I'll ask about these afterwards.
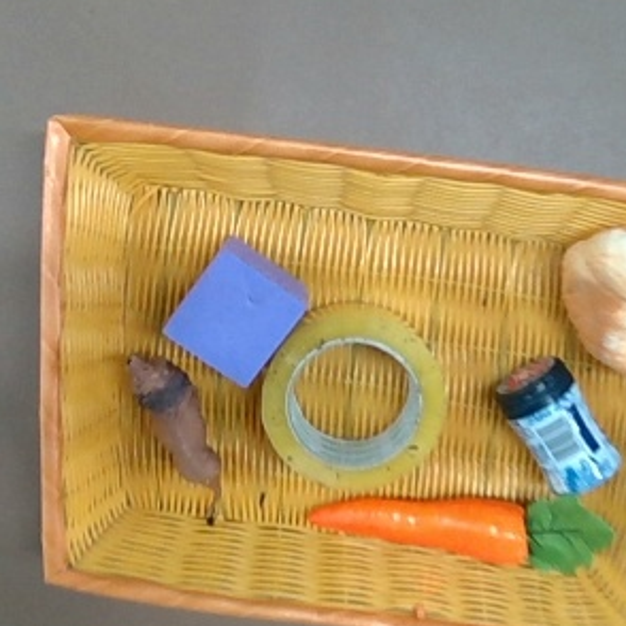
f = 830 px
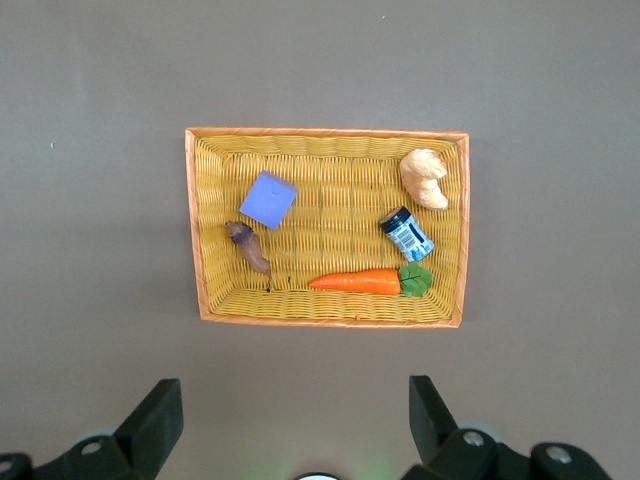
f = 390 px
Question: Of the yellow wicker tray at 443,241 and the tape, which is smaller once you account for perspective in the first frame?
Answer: The tape.

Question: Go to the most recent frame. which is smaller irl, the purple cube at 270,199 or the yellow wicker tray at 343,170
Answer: The purple cube.

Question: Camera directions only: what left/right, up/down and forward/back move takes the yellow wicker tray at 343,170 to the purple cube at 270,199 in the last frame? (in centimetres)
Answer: Left 10.6 cm, down 5.0 cm, back 5.1 cm.

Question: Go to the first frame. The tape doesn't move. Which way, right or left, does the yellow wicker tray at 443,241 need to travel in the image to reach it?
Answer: Left.

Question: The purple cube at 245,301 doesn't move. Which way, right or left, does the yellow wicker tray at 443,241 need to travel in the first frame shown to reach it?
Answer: Left.

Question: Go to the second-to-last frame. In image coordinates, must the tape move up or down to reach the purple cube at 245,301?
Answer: Up.

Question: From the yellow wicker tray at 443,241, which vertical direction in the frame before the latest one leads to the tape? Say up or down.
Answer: Down.

